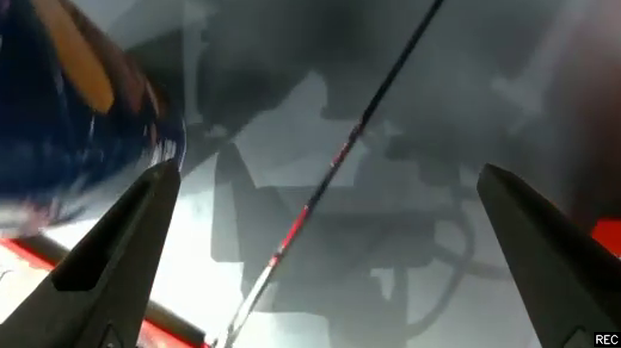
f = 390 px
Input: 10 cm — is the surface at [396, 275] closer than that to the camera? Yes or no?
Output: no
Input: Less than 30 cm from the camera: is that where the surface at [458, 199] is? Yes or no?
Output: yes
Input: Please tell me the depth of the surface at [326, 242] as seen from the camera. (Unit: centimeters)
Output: Maybe 19.1 cm.
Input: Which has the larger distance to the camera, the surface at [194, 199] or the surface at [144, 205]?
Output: The surface at [194, 199] is the more distant one.
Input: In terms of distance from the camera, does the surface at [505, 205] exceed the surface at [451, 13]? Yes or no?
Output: no
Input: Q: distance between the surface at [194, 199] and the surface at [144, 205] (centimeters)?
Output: They're about 9.5 cm apart.
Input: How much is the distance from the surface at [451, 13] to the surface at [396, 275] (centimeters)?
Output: Best guess: 13.9 cm.
